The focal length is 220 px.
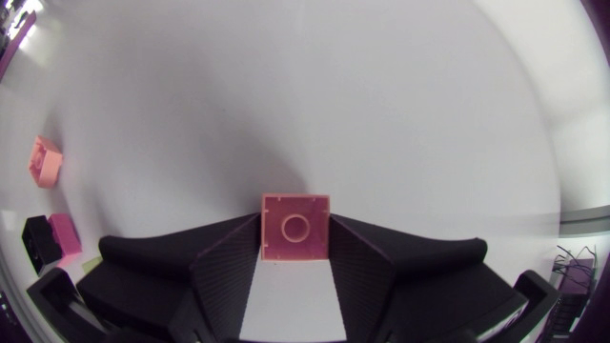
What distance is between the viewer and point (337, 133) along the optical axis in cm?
13.0

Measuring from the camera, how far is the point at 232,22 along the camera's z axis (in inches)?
5.28

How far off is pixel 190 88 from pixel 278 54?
63mm

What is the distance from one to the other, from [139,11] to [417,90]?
259mm

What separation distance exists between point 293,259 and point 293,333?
0.066 meters

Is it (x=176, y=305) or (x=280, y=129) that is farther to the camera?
(x=280, y=129)

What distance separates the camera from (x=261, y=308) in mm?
105

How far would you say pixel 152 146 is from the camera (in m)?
0.112

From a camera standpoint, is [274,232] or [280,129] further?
[280,129]

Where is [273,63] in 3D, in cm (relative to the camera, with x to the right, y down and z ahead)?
(-1.5, -6.4, 13.2)

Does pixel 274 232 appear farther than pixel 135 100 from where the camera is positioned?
No

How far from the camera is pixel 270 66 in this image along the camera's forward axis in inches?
5.17

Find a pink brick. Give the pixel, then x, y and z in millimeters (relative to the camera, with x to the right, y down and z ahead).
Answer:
(296, 227), at (0, 29, 93)

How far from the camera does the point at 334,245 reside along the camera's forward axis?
84mm

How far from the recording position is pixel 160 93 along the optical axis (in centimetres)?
11.8

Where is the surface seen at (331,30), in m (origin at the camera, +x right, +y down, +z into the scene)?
(0.027, -0.100, 0.145)

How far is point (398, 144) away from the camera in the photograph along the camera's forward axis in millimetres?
136
